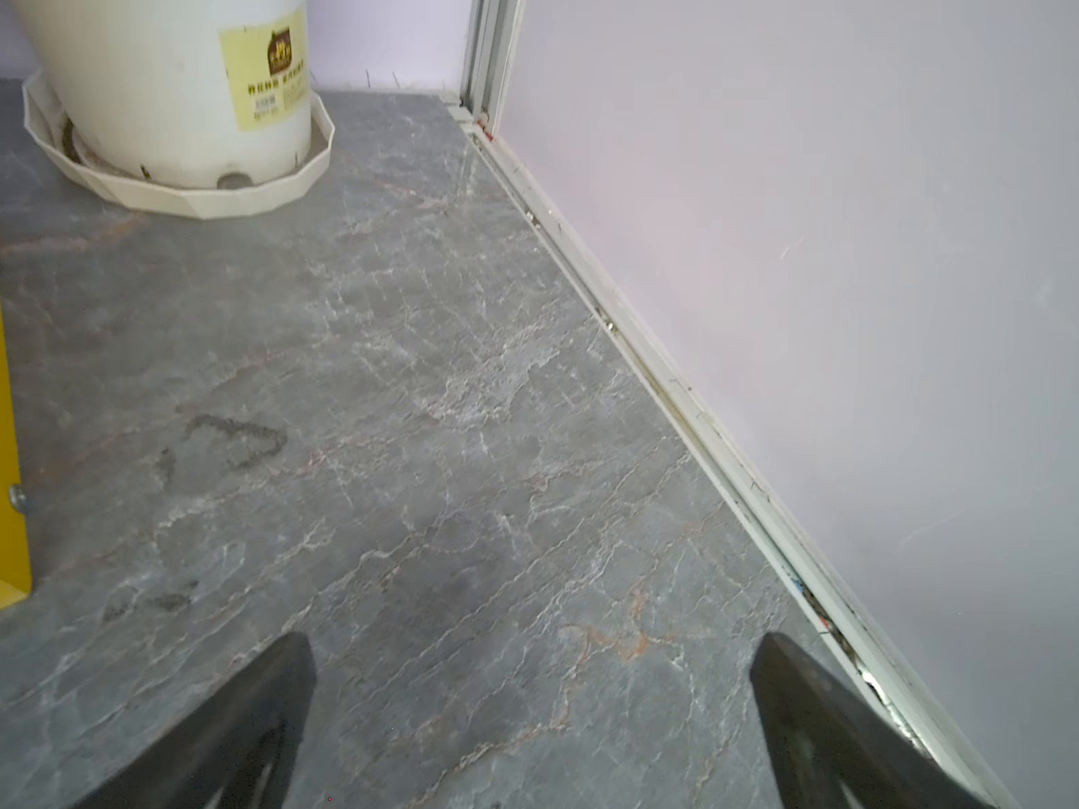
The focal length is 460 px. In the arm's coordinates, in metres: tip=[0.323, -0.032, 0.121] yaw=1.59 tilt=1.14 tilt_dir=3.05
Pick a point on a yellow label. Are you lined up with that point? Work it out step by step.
Yellow label: at (261, 49)
Going straight down, the gripper lands at: (458, 717)
Error right in the image ≈ -0.142 m
Error up in the image ≈ 0.274 m
Image right, in the arm's axes = (cos(yaw), sin(yaw)) = (cos(1.59), sin(1.59)) = (-0.019, 1.000)
Image up, in the arm's axes = (-sin(yaw), cos(yaw)) = (-1.000, -0.019)
Move = error right × image right + error up × image up = -0.142 × (-0.019, 1.000) + 0.274 × (-1.000, -0.019) = (-0.271, -0.147) m
Target = tip + move = (0.323, -0.032) + (-0.271, -0.147) = (0.052, -0.179) m
Length of the move = √((-0.271)² + (-0.147)²) = 0.308 m
Lined up (within 0.02 m)? 0.308 ≥ 0.02, so no
